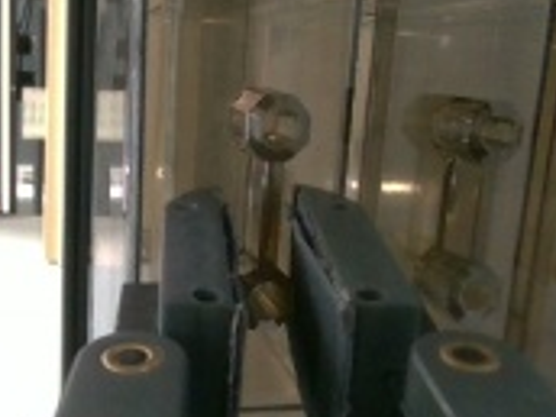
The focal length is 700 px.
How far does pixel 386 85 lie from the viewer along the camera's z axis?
0.097m

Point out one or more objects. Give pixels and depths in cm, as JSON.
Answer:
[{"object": "small drawer handle", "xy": [266, 208], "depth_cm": 9.8}]

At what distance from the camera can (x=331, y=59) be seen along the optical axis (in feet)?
0.311

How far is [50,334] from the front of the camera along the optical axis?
52.97 inches

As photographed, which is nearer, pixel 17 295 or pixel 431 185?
pixel 431 185

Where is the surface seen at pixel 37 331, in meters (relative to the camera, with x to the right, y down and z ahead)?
(-0.477, 0.243, 1.339)

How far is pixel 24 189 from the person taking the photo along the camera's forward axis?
1746mm

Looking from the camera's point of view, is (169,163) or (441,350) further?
(169,163)

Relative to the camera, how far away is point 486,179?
102mm

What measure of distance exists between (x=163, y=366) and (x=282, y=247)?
0.116 ft

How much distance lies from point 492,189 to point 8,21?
174.1 cm

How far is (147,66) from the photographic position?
91mm

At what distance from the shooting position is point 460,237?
103mm

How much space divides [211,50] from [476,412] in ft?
0.177

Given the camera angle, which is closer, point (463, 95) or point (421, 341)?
point (421, 341)

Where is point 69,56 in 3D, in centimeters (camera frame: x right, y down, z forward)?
(-29.8, -21.6, 96.9)

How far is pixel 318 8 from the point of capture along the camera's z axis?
0.093 m

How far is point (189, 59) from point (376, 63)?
2.5 centimetres
